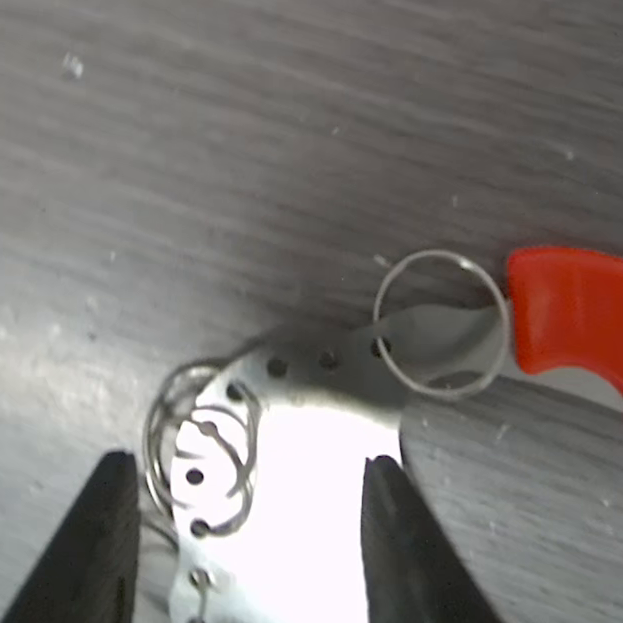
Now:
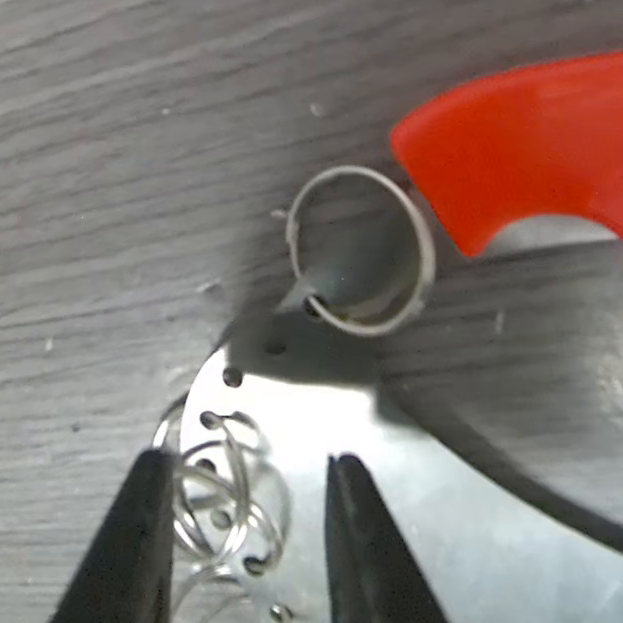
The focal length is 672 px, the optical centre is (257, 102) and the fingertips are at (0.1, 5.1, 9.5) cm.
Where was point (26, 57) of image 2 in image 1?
[242, 18]
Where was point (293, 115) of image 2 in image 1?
[435, 194]
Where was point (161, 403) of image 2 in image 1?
[186, 355]
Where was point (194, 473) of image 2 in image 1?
[194, 428]
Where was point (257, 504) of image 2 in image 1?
[248, 480]
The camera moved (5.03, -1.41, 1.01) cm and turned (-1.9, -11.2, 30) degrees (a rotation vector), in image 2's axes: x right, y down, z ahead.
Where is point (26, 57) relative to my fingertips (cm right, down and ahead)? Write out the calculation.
Match in image 1: (242, 18)
Lens distortion: small
With the camera's turn undone = (242, 18) rotated by (1.9, 11.2, -30) degrees = (322, -19)
Shift in x = 322 − 26 = 296 px
Pixels from centre = 322 − 257 = 65 px
Depth = (focal length × move right − pixels from centre × move ahead) ÷ shift = (672 × 5.03 − 65 × 1.01) ÷ 296 = (3380.16 − 65.65) ÷ 296 = 3314.51 ÷ 296 = 11.2 cm
Right of the camera = (x − centre x) × depth ÷ focal length = (26 − 257) × 11.2 ÷ 672 = -3.8 cm
Down from the camera = (y − centre y) × depth ÷ focal length = (57 − 102) × 11.2 ÷ 672 = -0.7 cm
From the fingertips = (right, down, depth) − fingertips = (-3.8, -0.7, 11.2) − (0.1, 5.1, 9.5) = (-3.9, -5.8, 1.7) cm
Would the fingertips close on that exact spot? no
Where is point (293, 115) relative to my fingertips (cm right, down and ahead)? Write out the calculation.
Match in image 1: (435, 194)
Lens distortion: small
With the camera's turn undone = (435, 194) rotated by (1.9, 11.2, -30) degrees = (598, 34)
Shift in x = 598 − 293 = 305 px
Pixels from centre = 598 − 257 = 341 px
Depth = (focal length × move right − pixels from centre × move ahead) ÷ shift = (672 × 5.03 − 341 × 1.01) ÷ 305 = (3380.16 − 344.41) ÷ 305 = 3035.75 ÷ 305 = 10.0 cm
Right of the camera = (x − centre x) × depth ÷ focal length = (293 − 257) × 10.0 ÷ 672 = 0.5 cm
Down from the camera = (y − centre y) × depth ÷ focal length = (115 − 102) × 10.0 ÷ 672 = 0.2 cm
From the fingertips = (right, down, depth) − fingertips = (0.5, 0.2, 10.0) − (0.1, 5.1, 9.5) = (0.4, -4.9, 0.5) cm
Would the fingertips close on that exact spot? no
